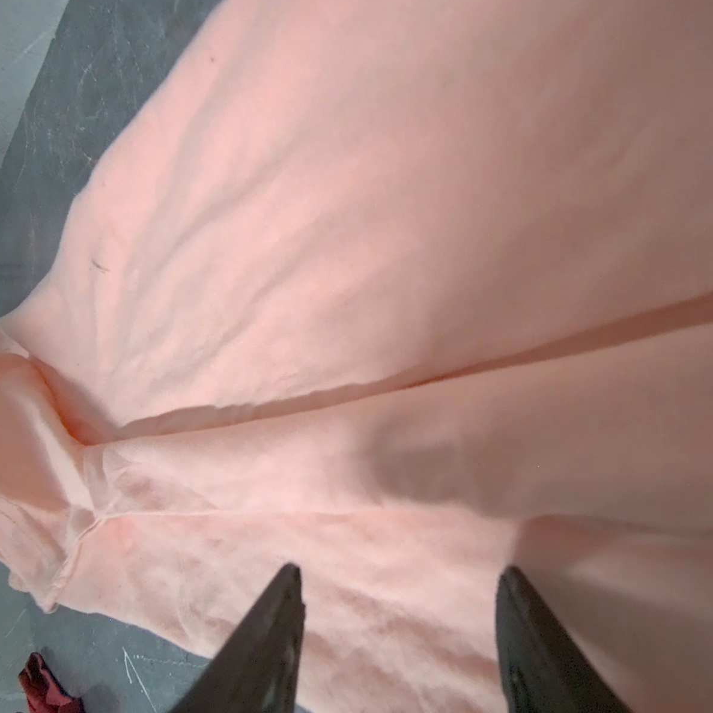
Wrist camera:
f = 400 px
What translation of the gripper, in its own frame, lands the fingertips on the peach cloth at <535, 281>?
right 0.031 m, up 0.060 m, forward 0.026 m
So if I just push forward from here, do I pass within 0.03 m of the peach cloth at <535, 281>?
no
